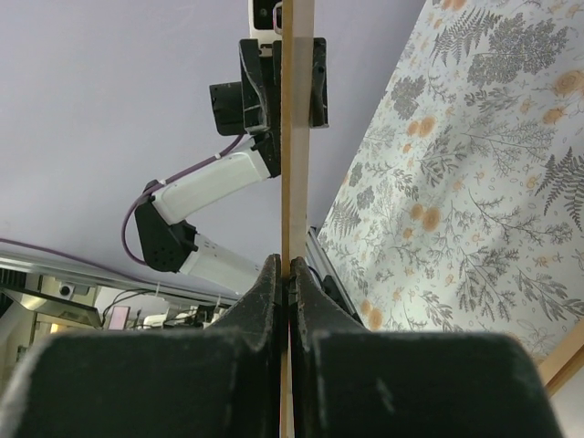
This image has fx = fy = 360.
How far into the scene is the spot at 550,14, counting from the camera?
around 0.455 metres
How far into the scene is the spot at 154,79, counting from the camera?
around 0.775 metres
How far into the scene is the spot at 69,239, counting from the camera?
around 0.916 metres
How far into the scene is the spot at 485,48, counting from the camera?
around 0.546 metres
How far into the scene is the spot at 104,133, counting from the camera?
around 0.810 metres
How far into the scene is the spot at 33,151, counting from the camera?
around 0.803 metres
